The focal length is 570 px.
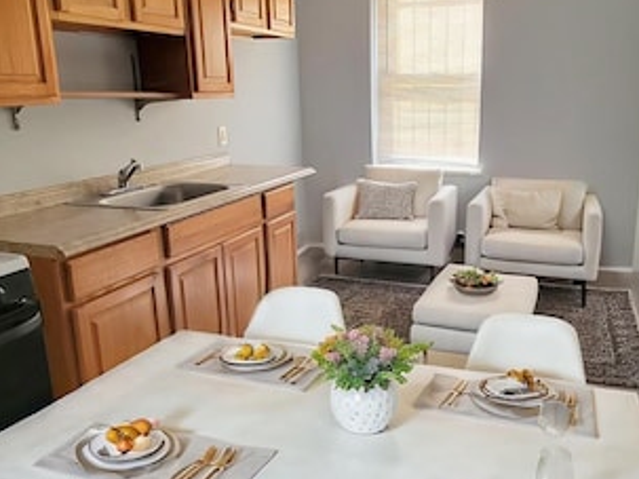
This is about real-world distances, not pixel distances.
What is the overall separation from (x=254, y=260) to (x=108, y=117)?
107cm

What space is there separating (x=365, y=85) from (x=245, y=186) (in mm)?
2078

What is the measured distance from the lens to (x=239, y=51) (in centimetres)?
413

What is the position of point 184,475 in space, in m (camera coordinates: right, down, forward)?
(-0.25, 0.45, 1.17)

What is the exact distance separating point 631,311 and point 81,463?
3383 mm

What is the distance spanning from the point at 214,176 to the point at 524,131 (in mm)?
2422

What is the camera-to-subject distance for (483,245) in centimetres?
382

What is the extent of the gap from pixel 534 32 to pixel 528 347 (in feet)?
10.7

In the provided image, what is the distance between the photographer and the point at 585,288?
3.67 m

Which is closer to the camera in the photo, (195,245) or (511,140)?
(195,245)

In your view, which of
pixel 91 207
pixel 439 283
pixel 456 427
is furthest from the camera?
pixel 439 283

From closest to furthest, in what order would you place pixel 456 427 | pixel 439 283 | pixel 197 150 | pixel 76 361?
pixel 456 427 < pixel 76 361 < pixel 439 283 < pixel 197 150

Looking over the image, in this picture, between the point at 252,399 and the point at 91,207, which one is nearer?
the point at 252,399

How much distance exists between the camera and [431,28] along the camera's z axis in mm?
4473

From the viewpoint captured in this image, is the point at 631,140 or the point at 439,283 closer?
the point at 439,283

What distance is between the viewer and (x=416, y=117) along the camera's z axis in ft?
15.5

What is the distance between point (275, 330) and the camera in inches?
77.4

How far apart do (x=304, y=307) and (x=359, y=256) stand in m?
2.32

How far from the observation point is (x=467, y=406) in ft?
4.47

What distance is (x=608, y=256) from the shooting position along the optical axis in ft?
14.1

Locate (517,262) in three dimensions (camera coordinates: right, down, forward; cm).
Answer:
(135, 15, 378)

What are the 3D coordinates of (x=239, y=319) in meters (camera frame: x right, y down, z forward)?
(-0.42, 0.43, 3.19)

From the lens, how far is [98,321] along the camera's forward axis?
225cm
